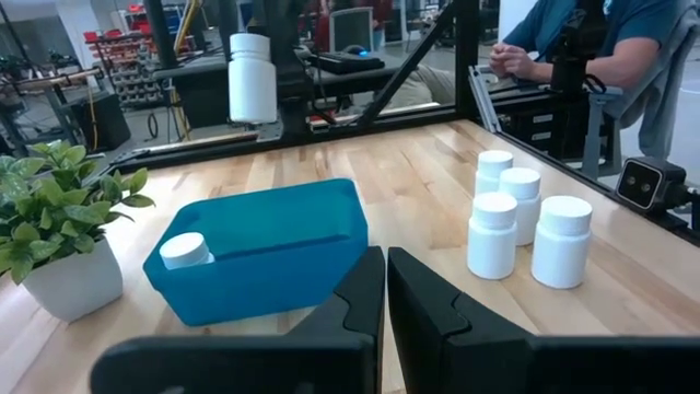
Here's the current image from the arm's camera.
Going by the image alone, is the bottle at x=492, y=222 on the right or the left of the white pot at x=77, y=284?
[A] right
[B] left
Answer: [A]
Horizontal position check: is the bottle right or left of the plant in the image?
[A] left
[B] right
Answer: [B]
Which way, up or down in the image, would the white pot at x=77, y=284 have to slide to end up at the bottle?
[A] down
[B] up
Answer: [B]
